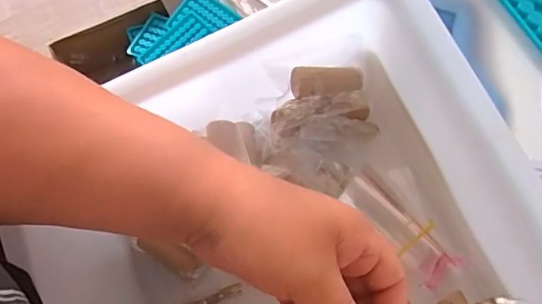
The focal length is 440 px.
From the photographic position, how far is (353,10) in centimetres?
28.1

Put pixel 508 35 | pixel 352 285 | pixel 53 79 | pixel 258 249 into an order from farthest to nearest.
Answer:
pixel 508 35
pixel 352 285
pixel 53 79
pixel 258 249

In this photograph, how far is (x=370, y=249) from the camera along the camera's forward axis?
22.3 cm

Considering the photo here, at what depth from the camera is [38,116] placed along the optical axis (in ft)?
0.677

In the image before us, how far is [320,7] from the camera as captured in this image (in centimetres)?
27.1

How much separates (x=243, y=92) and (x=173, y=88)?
0.055m

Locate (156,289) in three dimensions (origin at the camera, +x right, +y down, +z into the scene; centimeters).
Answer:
(-9.1, 11.0, 35.0)

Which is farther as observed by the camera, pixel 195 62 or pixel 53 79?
pixel 195 62

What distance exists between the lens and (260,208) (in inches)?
7.84

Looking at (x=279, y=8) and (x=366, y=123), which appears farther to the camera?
(x=366, y=123)

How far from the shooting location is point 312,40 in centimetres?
29.1

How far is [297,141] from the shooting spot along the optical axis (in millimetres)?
321

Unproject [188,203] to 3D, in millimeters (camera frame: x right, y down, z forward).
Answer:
(-37, 23, 198)

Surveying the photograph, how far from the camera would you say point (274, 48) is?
0.285 metres

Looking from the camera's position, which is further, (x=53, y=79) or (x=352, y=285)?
(x=352, y=285)

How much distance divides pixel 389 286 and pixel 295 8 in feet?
0.560

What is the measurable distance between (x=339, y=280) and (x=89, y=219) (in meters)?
0.131

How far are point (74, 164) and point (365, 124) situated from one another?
0.220m

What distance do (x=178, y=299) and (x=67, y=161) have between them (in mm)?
187

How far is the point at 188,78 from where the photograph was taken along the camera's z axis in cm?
27.8

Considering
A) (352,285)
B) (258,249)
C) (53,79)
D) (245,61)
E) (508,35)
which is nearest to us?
(258,249)

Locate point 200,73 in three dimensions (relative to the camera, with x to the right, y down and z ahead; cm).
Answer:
(-4.5, -5.0, 27.8)

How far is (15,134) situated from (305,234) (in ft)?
0.471
